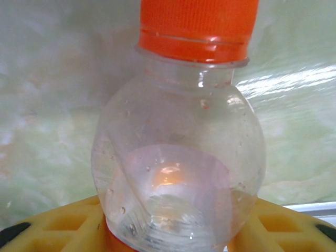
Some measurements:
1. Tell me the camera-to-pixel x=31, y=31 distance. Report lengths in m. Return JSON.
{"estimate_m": 0.111}
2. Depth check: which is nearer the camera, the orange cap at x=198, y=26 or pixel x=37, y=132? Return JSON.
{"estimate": "orange cap at x=198, y=26"}
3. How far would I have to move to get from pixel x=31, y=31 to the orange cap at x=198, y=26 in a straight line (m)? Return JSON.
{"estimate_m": 0.090}
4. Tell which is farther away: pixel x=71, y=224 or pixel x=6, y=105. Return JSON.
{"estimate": "pixel x=6, y=105"}
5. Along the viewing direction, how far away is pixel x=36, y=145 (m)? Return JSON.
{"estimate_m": 0.151}
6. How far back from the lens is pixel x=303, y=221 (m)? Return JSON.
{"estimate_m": 0.064}
